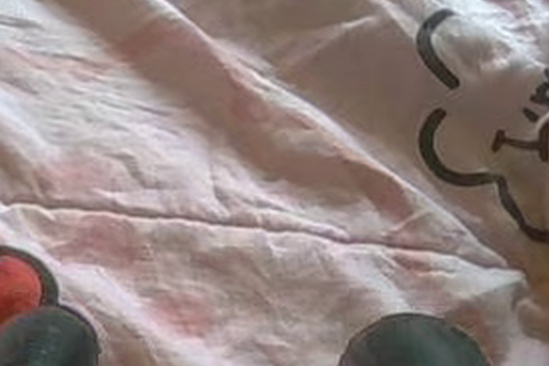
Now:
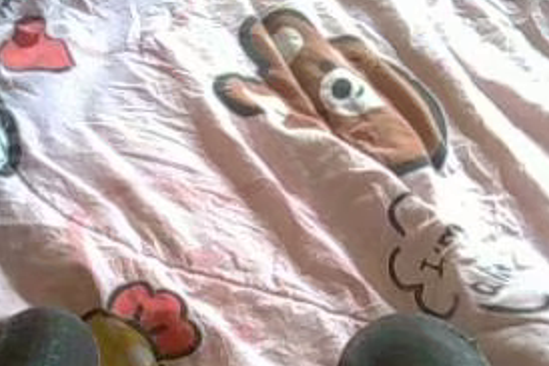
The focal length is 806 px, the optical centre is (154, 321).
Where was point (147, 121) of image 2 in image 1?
out of view
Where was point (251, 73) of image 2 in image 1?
out of view
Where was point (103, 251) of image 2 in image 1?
out of view
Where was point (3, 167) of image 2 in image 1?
out of view
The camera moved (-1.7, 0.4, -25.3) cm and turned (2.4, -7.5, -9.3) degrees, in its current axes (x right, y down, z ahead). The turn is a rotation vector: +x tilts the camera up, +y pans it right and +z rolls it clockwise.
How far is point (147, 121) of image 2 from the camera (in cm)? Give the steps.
Match in image 1: out of view, so can't triangulate
Depth by eye ≈ 59.1 cm
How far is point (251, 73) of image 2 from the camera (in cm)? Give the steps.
Match in image 1: out of view, so can't triangulate
Depth by eye ≈ 65.3 cm
